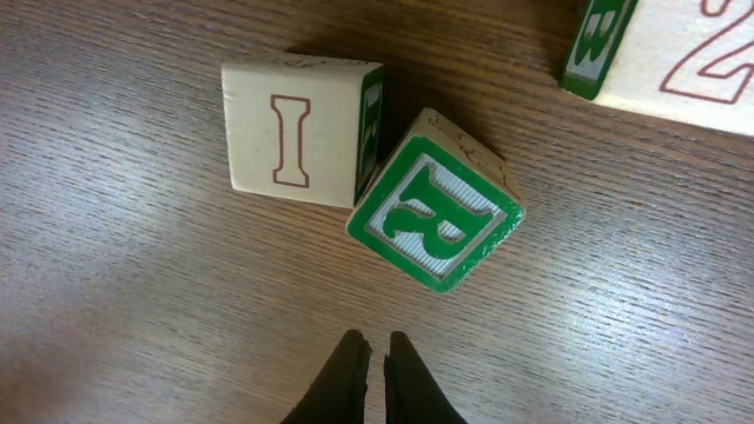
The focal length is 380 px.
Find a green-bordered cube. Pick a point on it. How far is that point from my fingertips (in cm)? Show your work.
Where the fingertips would meet: at (372, 351), depth ≈ 9.5 cm
Green-bordered cube: at (438, 212), depth ≈ 8.3 cm
Forward = object depth - fingertip depth = 8.3 - 9.5 = -1.2 cm
Right of the fingertips ≈ 1.4 cm
Down from the fingertips ≈ -3.4 cm
Total distance = √(forward² + right² + down²) = √((-1.2)² + 1.4² + (-3.4)²) = 3.9 cm
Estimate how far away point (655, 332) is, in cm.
12.0
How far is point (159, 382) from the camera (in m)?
0.18
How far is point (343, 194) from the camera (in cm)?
8.7
